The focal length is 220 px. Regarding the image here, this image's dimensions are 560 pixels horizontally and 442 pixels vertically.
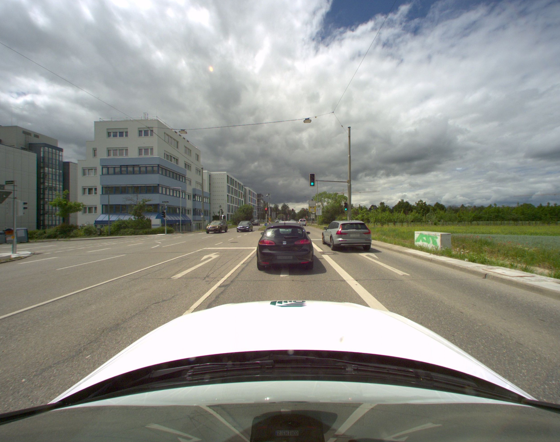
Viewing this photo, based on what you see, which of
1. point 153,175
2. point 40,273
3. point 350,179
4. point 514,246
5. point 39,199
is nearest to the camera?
point 40,273

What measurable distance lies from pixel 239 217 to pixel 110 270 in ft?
158

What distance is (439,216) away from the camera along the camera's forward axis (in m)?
57.5

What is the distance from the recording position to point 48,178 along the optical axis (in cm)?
5031

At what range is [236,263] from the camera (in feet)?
25.2

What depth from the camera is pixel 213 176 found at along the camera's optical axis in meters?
79.0

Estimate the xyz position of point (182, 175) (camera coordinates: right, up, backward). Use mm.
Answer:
(-21964, 10082, -49458)

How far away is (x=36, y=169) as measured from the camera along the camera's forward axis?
48.0m

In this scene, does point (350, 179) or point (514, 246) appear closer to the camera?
point (514, 246)

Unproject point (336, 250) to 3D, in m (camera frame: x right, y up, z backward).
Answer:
(2.73, -1.40, -10.48)

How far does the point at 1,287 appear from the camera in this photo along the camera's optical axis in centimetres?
561

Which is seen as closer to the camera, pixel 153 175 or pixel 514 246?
pixel 514 246

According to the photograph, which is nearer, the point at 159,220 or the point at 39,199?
the point at 159,220

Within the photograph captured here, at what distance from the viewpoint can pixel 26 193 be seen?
46286 mm

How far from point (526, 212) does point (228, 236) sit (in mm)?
76735

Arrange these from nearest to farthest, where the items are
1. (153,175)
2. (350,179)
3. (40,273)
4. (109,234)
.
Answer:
(40,273) → (350,179) → (109,234) → (153,175)

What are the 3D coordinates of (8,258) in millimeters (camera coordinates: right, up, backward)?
(-14043, -1906, -11574)

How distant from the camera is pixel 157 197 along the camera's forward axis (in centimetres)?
4069

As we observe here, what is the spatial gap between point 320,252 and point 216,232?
2134 cm

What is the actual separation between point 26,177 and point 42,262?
57.0 meters

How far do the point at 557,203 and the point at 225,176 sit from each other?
97.2 meters

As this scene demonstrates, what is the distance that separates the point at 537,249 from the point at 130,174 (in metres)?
52.5

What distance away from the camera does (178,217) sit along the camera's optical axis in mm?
46272
